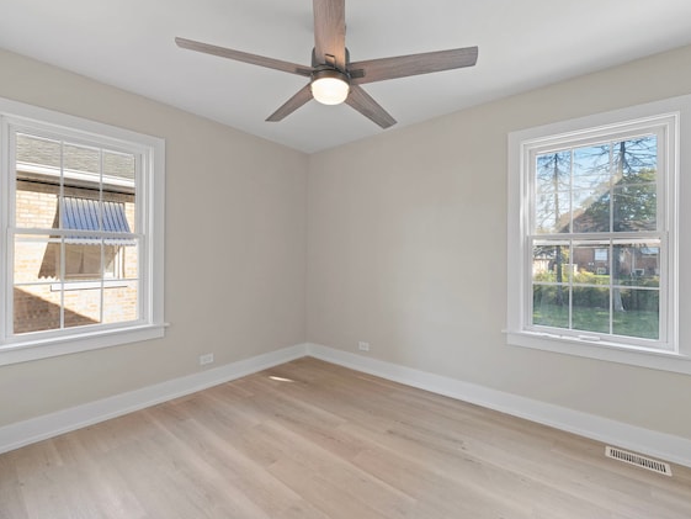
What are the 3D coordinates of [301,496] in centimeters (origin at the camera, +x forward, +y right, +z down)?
(188, -25, 134)

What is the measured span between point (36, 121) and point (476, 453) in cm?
392

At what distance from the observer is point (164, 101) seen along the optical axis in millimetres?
3062

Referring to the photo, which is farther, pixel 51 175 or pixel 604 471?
pixel 51 175

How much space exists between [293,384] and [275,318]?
3.01 feet

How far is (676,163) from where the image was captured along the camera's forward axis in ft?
7.09

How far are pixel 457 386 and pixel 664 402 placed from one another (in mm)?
1457

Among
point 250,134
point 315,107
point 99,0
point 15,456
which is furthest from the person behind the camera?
point 250,134

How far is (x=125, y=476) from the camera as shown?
205 centimetres

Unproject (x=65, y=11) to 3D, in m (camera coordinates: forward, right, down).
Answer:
(1.98, -1.63, -1.45)

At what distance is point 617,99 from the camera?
234 centimetres

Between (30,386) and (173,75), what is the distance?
2.52m

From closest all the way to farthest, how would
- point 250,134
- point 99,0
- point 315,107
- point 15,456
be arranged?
1. point 99,0
2. point 15,456
3. point 315,107
4. point 250,134

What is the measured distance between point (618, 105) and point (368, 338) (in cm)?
304

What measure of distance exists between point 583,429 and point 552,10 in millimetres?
2826

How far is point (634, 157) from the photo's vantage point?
2381mm

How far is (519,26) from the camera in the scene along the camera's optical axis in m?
1.98

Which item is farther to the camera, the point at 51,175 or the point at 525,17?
the point at 51,175

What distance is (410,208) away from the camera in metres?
3.48

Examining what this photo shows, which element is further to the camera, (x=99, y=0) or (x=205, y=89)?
(x=205, y=89)

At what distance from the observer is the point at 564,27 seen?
6.47 ft

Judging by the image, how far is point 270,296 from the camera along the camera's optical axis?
13.3ft

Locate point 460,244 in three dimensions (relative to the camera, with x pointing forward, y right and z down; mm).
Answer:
(3130, 1095, -141)
